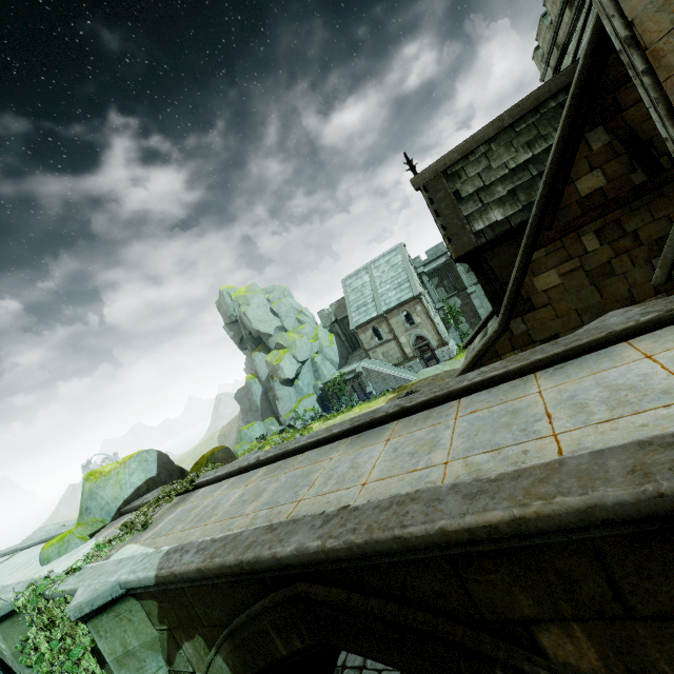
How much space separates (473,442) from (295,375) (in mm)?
36303

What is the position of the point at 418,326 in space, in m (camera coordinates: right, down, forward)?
(8.57, -1.05, 35.41)

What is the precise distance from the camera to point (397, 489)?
14.4ft

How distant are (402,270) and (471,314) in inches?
355

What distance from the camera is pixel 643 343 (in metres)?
4.68

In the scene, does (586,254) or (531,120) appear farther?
(531,120)

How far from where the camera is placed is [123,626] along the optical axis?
5.87 meters

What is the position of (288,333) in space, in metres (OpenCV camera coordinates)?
(-6.37, -0.48, 43.81)

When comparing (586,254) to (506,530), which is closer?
(506,530)

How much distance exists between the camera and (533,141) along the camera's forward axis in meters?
9.60

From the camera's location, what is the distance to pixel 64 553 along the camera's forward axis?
10969 millimetres

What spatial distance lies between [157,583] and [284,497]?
7.29ft

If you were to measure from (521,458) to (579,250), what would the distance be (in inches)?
288

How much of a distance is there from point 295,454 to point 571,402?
5866mm

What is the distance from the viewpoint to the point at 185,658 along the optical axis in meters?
5.67

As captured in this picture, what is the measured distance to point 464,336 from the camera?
37656 mm

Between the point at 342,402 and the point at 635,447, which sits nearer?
the point at 635,447

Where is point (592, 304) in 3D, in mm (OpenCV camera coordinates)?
(6601, -830, 8711)

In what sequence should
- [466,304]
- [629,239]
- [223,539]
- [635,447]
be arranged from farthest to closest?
[466,304] > [629,239] > [223,539] > [635,447]

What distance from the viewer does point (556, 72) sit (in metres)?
18.4

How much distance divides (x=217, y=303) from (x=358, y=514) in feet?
173

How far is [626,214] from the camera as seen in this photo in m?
8.05

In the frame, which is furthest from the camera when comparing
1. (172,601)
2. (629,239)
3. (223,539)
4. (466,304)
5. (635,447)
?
(466,304)
